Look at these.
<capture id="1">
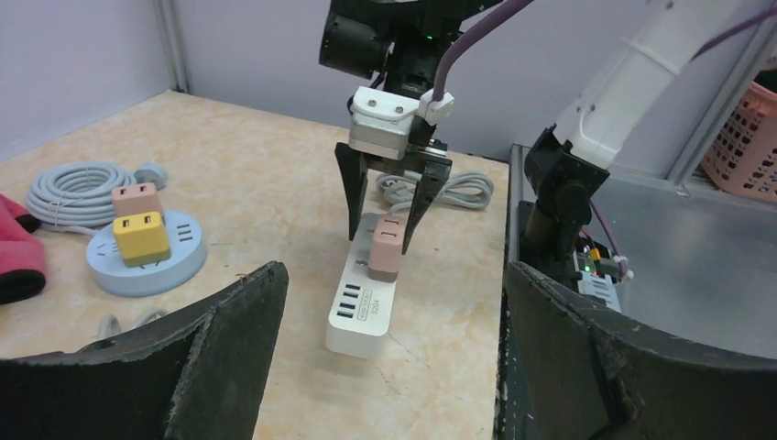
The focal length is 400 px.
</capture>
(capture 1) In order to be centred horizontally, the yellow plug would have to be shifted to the right.
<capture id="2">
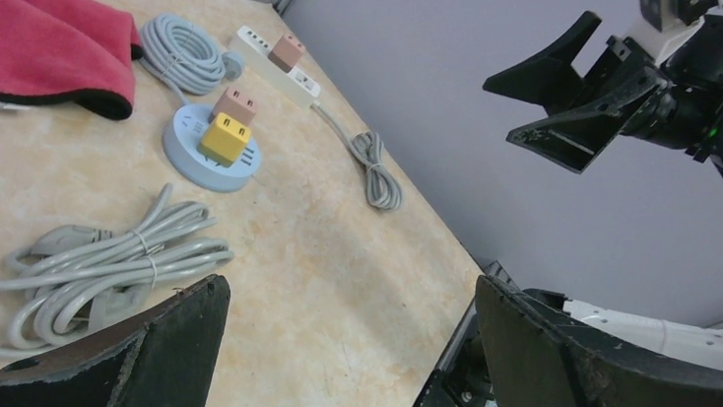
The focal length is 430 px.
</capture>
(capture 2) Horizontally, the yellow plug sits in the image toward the left.
